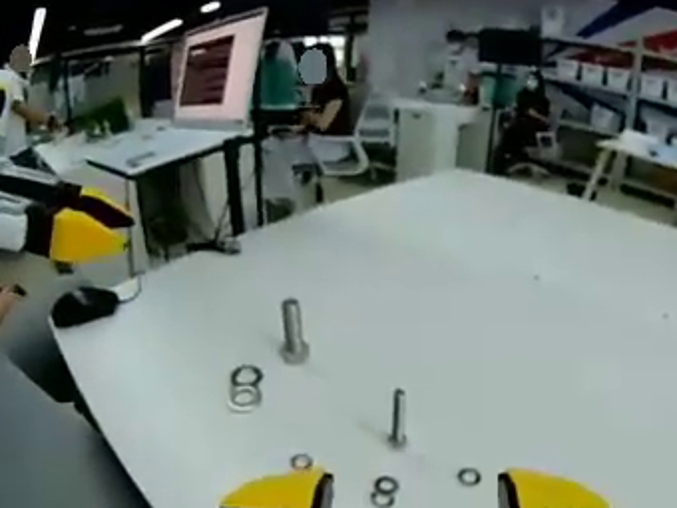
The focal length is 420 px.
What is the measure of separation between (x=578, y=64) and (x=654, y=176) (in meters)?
1.664

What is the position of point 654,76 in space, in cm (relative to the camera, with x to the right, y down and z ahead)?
(344.0, -212.9, 345.5)

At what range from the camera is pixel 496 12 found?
15.000 feet

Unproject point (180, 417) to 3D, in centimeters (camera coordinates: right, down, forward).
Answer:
(-15.7, 15.2, 36.4)

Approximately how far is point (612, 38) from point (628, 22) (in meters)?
0.317

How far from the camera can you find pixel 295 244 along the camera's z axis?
0.737 meters

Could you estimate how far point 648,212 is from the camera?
3.117 meters

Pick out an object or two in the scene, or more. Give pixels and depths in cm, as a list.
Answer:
- stud (397, 417): 31.6 cm

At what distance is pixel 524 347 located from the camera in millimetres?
443

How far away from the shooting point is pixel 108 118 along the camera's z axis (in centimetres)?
300.1

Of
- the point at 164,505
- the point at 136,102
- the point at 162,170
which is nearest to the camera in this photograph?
the point at 164,505

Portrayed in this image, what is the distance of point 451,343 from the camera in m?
0.459

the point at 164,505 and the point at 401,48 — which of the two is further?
the point at 401,48

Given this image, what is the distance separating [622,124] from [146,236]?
15.772 feet

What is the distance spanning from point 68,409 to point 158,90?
5.917 m

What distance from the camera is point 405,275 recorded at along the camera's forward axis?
617mm

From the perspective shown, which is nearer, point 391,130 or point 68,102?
point 391,130

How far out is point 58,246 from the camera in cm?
21.2
